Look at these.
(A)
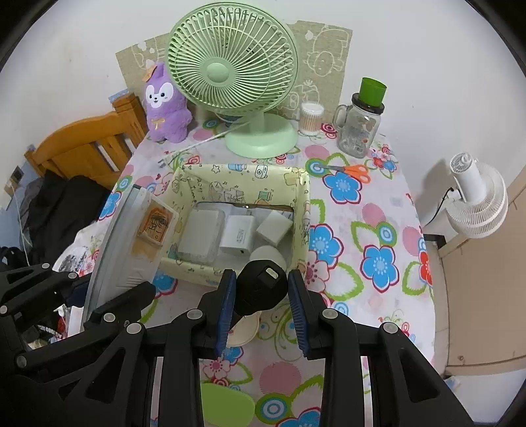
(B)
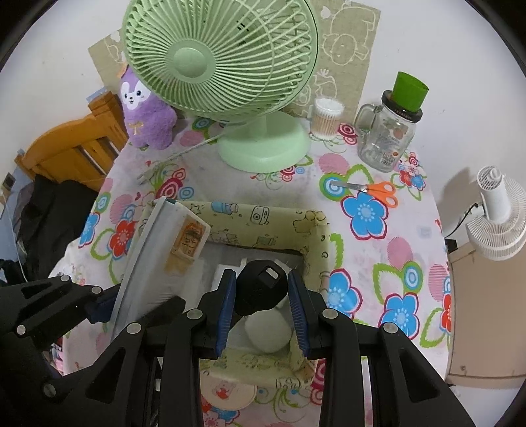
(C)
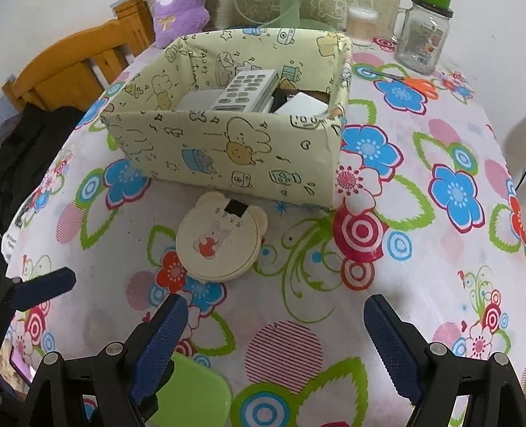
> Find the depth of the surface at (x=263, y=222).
Approx. 20.4 centimeters
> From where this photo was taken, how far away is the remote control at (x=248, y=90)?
Approx. 21.9 centimeters
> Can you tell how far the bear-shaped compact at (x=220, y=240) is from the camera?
Approx. 20.0 centimeters
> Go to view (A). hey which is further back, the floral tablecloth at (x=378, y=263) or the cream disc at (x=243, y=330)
The floral tablecloth
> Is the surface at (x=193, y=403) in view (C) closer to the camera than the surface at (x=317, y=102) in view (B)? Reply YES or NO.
YES
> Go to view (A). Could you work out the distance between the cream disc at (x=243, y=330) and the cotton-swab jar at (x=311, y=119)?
Approx. 44.5 centimeters
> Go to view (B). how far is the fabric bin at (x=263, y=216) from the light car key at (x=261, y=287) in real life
Approx. 8.4 centimeters
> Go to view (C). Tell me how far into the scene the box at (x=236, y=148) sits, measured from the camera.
Approx. 16.1 centimeters
